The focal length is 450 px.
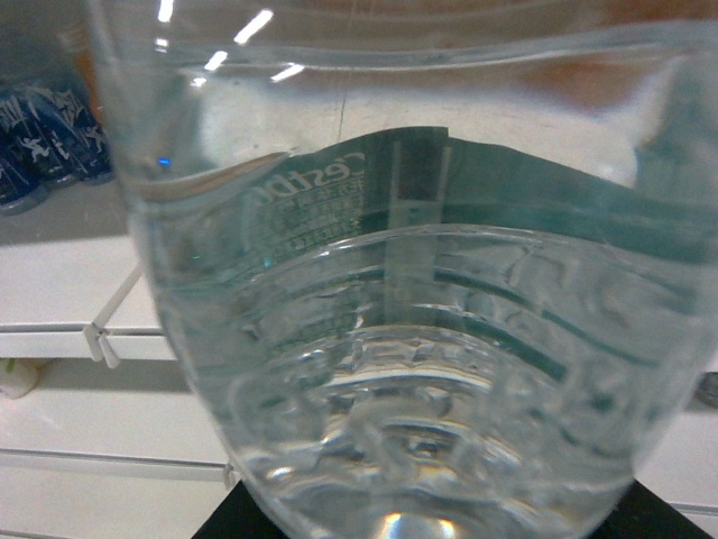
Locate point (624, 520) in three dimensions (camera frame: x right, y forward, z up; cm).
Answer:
(3.8, 6.5, -3.5)

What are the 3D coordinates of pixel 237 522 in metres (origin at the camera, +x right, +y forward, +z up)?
(-0.021, 0.073, -0.040)

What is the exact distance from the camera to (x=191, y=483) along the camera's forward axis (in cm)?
61.5

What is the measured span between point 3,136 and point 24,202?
0.088 m

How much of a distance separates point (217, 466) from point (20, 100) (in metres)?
0.541

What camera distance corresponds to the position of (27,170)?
24.53 inches

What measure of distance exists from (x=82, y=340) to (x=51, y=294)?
9.0 centimetres

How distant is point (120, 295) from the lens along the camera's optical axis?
0.435 meters

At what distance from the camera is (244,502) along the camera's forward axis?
0.076m

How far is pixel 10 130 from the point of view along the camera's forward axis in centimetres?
59.7

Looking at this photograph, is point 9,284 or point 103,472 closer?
point 9,284

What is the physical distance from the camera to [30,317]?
430 mm

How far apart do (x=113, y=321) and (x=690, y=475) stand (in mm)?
614

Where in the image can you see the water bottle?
(404, 326)

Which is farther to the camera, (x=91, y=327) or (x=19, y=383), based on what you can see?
(x=19, y=383)

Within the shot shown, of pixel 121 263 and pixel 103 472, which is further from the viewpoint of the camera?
pixel 103 472

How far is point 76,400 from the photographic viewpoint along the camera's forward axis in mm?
746

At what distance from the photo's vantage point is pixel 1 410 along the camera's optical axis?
2.509 ft
